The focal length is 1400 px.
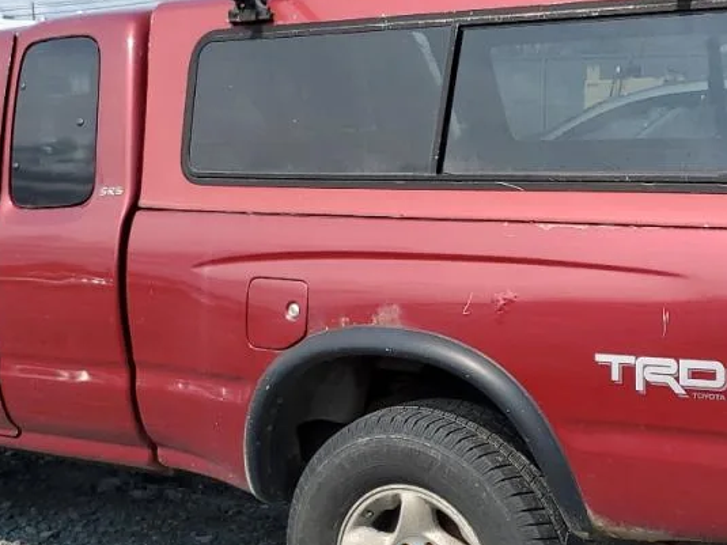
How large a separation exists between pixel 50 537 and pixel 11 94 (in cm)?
184

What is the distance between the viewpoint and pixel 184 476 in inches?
247

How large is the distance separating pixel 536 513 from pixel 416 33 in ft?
4.42

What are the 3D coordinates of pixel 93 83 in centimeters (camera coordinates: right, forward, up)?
(-86, 456, 60)

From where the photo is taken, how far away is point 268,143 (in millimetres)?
4150

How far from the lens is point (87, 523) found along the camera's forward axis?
18.8 ft

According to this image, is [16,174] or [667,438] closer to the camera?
[667,438]

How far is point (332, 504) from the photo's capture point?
3780 mm

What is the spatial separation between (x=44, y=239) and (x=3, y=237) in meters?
0.20

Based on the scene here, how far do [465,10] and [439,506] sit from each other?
131 centimetres

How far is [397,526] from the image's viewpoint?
146 inches

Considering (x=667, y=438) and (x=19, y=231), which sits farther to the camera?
(x=19, y=231)

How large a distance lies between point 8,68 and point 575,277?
7.73 ft

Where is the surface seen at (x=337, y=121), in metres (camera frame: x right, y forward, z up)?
(-0.07, 4.01, 0.42)

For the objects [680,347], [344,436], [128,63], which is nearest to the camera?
[680,347]

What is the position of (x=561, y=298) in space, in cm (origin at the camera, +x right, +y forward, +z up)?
(48, 335, -6)

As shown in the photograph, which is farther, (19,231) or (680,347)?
(19,231)

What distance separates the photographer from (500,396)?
3441mm

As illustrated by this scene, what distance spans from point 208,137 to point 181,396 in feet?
2.57

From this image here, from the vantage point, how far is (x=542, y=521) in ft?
11.3

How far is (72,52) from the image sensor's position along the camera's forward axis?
183 inches

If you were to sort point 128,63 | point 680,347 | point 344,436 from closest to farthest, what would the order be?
point 680,347 → point 344,436 → point 128,63

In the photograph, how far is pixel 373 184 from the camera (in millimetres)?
3860
